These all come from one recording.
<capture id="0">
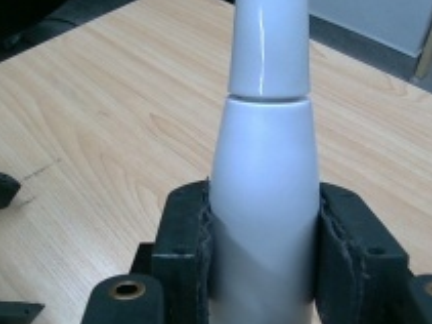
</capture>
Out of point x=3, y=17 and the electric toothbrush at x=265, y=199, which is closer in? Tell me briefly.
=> The electric toothbrush at x=265, y=199 is closer to the camera.
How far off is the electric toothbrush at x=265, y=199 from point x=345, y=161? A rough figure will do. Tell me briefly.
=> Roughly 25 cm in a straight line.
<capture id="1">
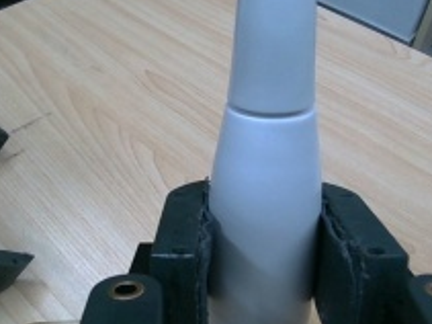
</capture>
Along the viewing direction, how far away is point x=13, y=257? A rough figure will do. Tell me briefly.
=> Approximately 21 cm.
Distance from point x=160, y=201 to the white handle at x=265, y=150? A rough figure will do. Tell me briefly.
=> Estimated: 19 cm.
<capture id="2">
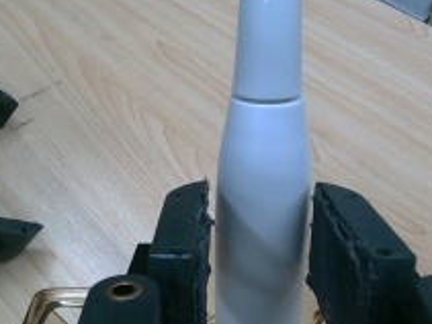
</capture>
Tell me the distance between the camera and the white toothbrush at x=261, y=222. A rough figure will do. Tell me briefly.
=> Depth: 9 cm.
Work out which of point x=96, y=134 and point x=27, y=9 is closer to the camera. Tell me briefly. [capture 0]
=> Point x=96, y=134, it seems.
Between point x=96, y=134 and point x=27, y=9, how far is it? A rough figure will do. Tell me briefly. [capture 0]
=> approx 130 cm
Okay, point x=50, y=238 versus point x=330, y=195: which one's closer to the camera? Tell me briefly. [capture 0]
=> That's point x=330, y=195.
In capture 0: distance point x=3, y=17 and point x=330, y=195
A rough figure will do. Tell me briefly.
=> Around 155 cm, point to point.
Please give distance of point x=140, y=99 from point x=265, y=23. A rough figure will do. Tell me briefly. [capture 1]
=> Around 26 cm.
